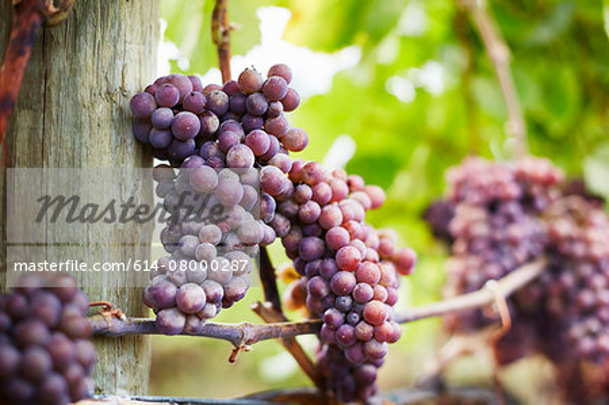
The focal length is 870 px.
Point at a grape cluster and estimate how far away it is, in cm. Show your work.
Position in the image: (221, 119)
Edges: (134, 117), (305, 132)
Size in the image = sqrt((305 - 134)**2 + (132 - 117)**2) = 172 px
Actual size ~ 8.7 cm
Depth = focal length * actual size / size in the image = 870 * 8.7 / 172 = 44.0 cm
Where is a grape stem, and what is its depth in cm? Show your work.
Position in the image: (313, 324)
Edges: (94, 332), (544, 267)
Size in the image = sqrt((544 - 94)**2 + (332 - 267)**2) = 455 px
Actual size ~ 24.4 cm
Depth = focal length * actual size / size in the image = 870 * 24.4 / 455 = 46.7 cm
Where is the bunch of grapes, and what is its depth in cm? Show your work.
Position in the image: (494, 226)
Edges: (456, 329), (521, 160)
Size in the image = sqrt((521 - 456)**2 + (329 - 160)**2) = 181 px
Actual size ~ 14.8 cm
Depth = focal length * actual size / size in the image = 870 * 14.8 / 181 = 71.1 cm
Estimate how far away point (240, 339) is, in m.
0.441
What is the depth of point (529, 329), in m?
0.720
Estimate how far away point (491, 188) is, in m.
0.703
